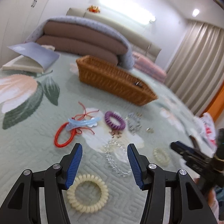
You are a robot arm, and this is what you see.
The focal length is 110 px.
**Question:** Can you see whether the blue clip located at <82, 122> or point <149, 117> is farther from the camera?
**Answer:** point <149, 117>

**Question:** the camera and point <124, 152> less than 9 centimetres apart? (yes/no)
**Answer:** no

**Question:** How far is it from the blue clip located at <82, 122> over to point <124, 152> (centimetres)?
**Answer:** 9.4

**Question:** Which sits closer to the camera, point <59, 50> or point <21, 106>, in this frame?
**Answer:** point <21, 106>

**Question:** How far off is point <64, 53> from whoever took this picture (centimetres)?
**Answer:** 55.0

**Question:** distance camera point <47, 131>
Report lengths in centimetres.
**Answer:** 14.5

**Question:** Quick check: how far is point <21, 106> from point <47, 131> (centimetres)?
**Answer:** 8.3

